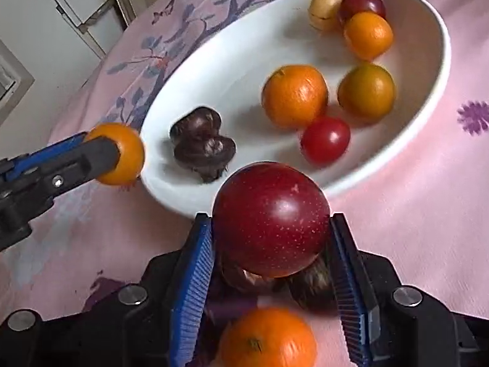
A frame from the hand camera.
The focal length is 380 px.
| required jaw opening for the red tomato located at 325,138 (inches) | 1.2 |
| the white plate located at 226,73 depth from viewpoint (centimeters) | 36.8 |
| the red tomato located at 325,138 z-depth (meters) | 0.220 |
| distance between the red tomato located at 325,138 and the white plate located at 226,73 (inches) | 6.9 |
